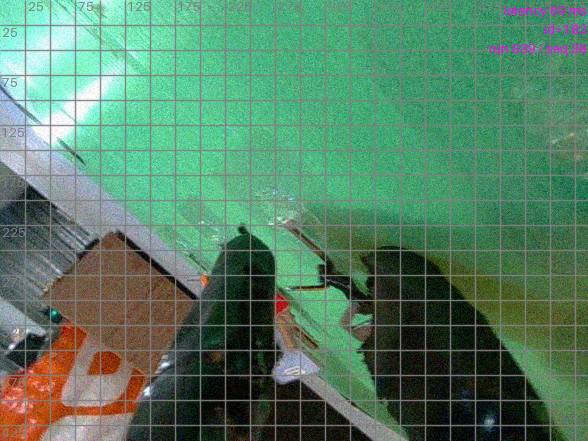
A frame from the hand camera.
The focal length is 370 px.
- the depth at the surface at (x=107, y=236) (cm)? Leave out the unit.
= 74.2
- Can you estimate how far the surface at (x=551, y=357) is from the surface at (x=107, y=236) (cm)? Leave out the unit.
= 78.1
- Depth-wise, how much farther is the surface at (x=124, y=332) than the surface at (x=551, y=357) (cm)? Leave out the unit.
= 64.1
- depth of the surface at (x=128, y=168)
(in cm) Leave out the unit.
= 21.5
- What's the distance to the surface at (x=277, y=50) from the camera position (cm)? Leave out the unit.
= 7.0
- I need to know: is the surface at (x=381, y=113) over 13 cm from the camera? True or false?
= False
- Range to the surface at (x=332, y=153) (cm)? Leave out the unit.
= 8.4
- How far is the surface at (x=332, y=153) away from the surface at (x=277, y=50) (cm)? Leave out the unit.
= 2.5
